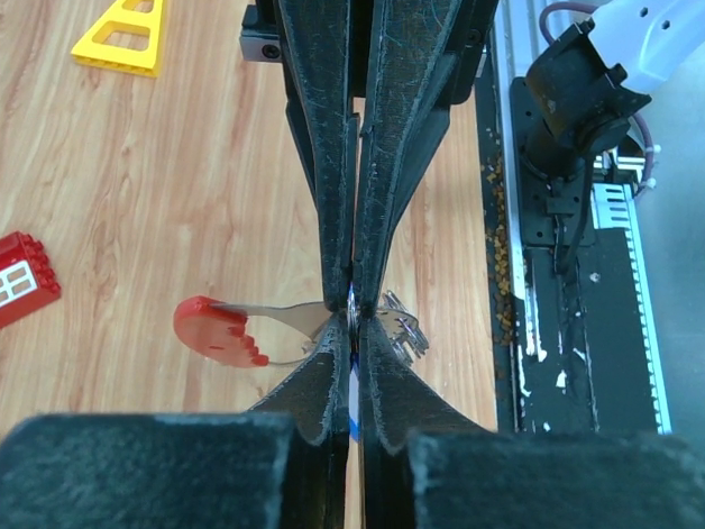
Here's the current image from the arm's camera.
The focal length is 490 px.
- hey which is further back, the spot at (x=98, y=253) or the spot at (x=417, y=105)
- the spot at (x=98, y=253)
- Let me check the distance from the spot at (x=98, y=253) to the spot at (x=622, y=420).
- 50 centimetres
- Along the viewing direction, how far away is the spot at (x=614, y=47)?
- 35 centimetres
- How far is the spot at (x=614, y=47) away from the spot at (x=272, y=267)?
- 33 centimetres
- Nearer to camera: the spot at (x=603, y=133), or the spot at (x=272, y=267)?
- the spot at (x=603, y=133)
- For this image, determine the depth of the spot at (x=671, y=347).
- 44 centimetres
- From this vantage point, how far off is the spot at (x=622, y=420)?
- 41 centimetres
